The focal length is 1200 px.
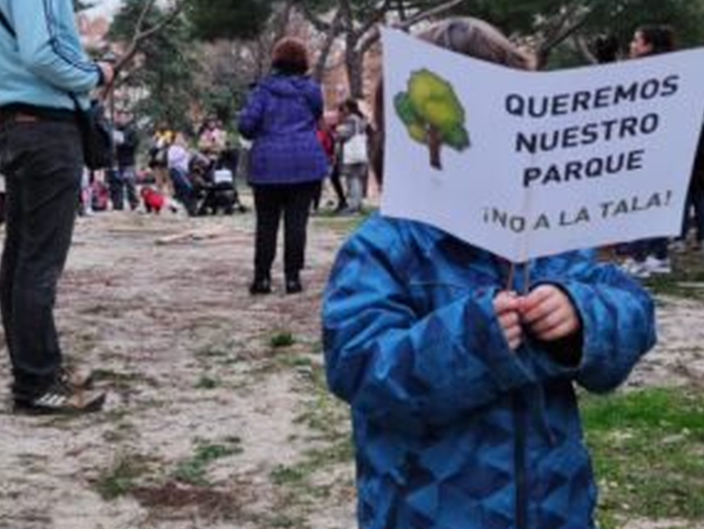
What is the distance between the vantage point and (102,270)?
1028cm

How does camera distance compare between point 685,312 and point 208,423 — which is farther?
point 685,312

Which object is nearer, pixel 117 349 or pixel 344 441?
pixel 344 441

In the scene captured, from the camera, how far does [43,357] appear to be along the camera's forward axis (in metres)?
4.92

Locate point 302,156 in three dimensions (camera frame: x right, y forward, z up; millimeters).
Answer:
(-326, 7860, 709)

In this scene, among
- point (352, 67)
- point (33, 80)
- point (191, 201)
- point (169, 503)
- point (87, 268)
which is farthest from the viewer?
point (352, 67)

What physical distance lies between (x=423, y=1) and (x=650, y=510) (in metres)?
26.0

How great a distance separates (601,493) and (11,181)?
98.9 inches

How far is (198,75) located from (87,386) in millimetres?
37251

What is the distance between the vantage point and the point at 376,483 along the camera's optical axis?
6.14 feet

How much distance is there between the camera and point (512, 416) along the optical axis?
6.02ft

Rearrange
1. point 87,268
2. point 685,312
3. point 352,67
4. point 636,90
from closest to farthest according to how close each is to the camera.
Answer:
point 636,90
point 685,312
point 87,268
point 352,67

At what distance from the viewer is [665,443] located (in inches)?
173

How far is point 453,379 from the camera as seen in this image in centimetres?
171

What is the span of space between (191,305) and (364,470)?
6.23 metres

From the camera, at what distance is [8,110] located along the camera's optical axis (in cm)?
463

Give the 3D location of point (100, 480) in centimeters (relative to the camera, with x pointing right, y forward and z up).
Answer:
(-85, 405, -72)

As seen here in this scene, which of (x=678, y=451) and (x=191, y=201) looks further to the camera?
(x=191, y=201)

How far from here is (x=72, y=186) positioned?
15.5 ft

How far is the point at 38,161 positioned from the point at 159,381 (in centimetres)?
138

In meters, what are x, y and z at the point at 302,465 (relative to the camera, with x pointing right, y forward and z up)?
(-0.17, 4.21, -0.70)

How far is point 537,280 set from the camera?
1.92 metres

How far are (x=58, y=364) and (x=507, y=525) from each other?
139 inches
